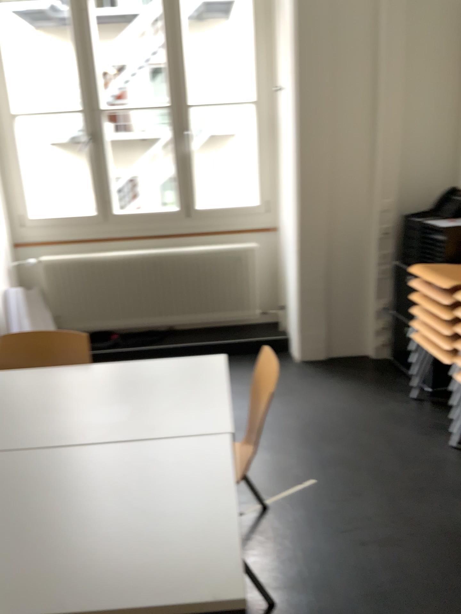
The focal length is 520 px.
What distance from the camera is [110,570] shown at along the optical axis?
43.3 inches

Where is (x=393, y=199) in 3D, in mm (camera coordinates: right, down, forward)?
(1116, -688, 3514)

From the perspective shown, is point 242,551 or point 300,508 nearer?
point 242,551

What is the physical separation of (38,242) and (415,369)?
2815 millimetres

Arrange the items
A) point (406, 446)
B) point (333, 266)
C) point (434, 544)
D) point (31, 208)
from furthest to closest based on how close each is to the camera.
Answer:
1. point (31, 208)
2. point (333, 266)
3. point (406, 446)
4. point (434, 544)

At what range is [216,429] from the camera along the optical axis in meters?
1.61

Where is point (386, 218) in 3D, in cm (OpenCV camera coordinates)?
(108, -56, 355)

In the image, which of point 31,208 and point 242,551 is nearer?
point 242,551

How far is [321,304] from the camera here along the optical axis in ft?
12.2

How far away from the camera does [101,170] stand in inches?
149

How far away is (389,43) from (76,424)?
9.56ft

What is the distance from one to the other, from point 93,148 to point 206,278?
4.12 ft

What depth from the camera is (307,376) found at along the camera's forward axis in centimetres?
358

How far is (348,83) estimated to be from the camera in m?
3.27

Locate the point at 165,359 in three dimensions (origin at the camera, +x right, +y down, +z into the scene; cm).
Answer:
(-26, 25, 214)

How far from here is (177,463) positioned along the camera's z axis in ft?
4.75

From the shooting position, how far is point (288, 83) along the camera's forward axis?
3.21 m

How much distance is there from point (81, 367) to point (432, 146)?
2.67 metres

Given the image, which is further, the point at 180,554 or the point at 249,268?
the point at 249,268

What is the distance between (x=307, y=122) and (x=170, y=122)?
103cm

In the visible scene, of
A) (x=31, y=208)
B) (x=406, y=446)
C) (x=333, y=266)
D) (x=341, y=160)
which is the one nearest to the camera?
(x=406, y=446)

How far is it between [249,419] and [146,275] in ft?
7.10

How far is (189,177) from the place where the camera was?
3.88 m
